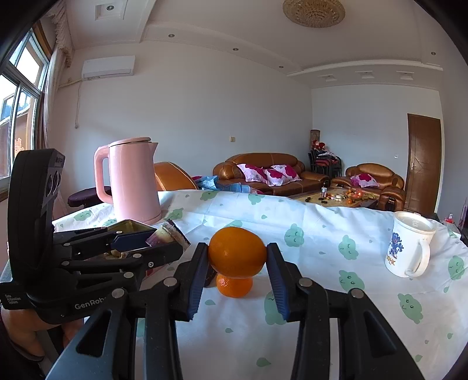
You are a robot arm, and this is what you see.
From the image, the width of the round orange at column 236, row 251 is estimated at 38 mm.
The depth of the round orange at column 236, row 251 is 107 mm.
